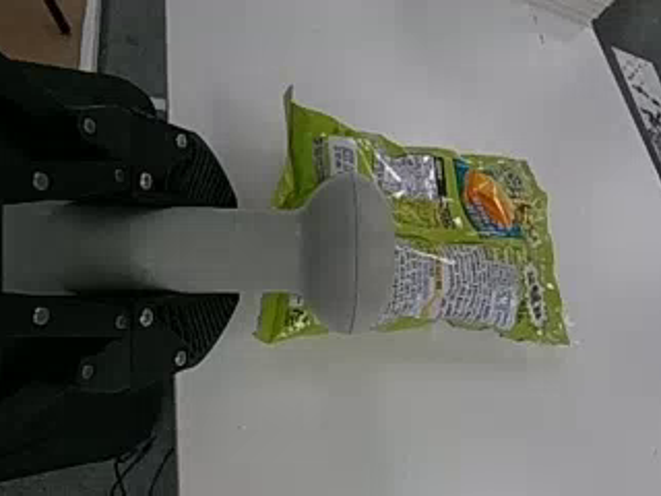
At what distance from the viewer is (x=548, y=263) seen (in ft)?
1.151

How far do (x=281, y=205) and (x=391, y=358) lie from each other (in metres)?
0.127

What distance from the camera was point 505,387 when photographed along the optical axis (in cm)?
33.2

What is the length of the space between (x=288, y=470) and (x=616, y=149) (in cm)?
53.9

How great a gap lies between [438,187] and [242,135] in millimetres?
147

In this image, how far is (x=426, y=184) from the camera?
0.320 metres

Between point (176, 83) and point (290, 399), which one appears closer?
point (290, 399)

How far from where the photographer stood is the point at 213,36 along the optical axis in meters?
0.357

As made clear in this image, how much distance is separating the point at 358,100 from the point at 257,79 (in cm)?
8.8

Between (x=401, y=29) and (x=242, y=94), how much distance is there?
0.206 m

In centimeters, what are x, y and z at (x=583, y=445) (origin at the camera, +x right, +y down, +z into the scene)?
(20.2, 15.8, 33.8)

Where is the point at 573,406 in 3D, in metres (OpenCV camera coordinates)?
(0.200, 0.130, 0.349)

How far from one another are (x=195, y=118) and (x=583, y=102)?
486 millimetres

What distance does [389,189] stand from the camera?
1.003 feet

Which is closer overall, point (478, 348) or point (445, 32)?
point (478, 348)

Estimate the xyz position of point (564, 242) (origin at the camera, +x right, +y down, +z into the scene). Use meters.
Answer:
(0.235, -0.005, 0.426)

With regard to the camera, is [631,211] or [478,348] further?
[631,211]

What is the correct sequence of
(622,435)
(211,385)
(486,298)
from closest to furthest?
1. (211,385)
2. (486,298)
3. (622,435)

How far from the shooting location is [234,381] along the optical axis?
0.865 feet

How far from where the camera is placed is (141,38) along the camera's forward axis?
132.1 centimetres

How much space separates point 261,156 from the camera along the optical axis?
1.085ft

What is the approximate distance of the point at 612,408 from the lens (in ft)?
1.198

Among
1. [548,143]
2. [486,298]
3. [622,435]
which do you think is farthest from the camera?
[548,143]
